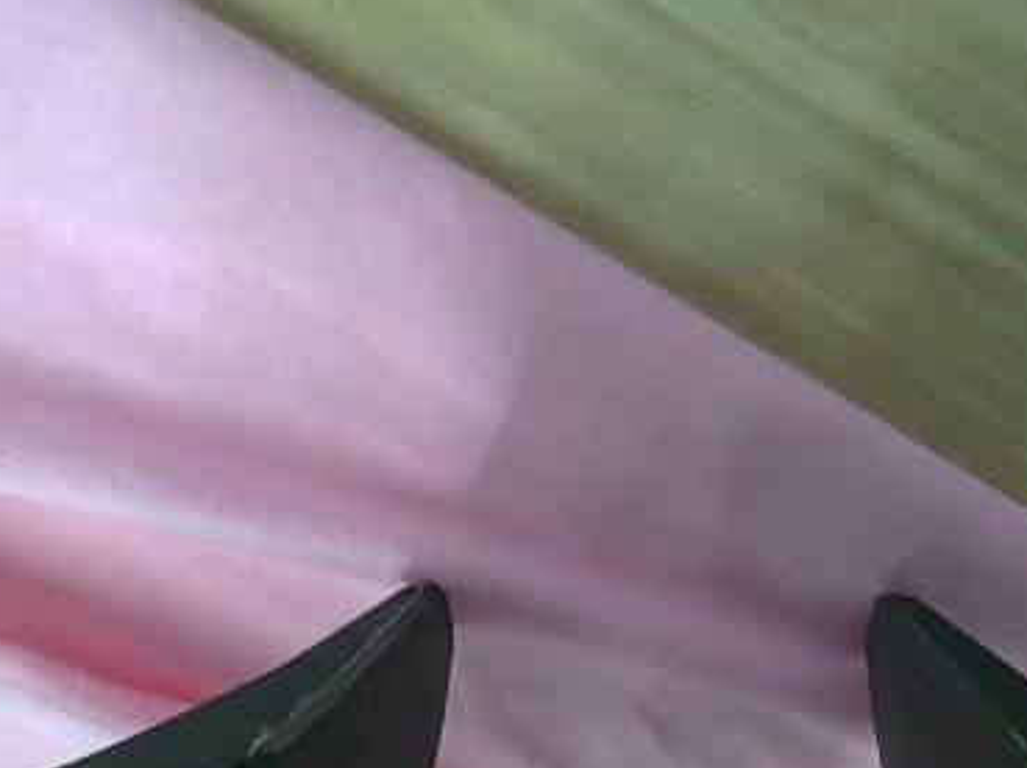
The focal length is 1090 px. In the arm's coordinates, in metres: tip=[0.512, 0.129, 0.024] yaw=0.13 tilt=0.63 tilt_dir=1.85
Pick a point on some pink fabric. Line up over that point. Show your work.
Pink fabric: at (171, 363)
Spot straight below the gripper: (652, 617)
Gap right in the picture ≈ -0.069 m
Gap up in the picture ≈ 0.033 m
Picture right, in the arm's axes = (cos(yaw), sin(yaw)) = (cos(0.13), sin(0.13)) = (0.992, 0.130)
Picture up, in the arm's axes = (-sin(yaw), cos(yaw)) = (-0.130, 0.992)
Move = gap right * picture right + gap up * picture up = -0.069 * (0.992, 0.130) + 0.033 * (-0.130, 0.992) = (-0.073, 0.024) m
Target = tip + move = (0.512, 0.129) + (-0.073, 0.024) = (0.439, 0.153) m
Distance to move = sqrt((-0.073)^2 + 0.024^2) = 0.077 m
Lined up to begin with (within 0.02 m)? 0.077 >= 0.02, so no
